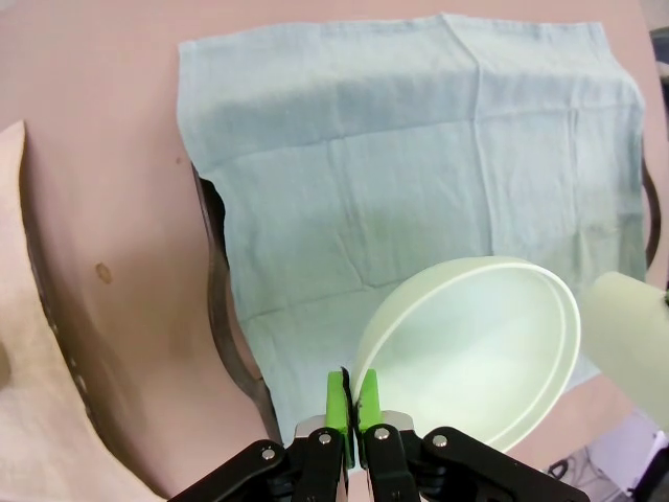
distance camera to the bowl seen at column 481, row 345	179 mm.
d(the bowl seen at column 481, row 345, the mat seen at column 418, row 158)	138 mm.
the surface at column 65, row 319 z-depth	225 mm.
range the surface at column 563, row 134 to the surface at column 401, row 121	153 mm.
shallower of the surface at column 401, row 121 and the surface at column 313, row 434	The surface at column 313, row 434.
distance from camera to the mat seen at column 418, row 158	255 mm.
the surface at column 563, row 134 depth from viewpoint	270 mm.
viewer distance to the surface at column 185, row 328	254 mm.
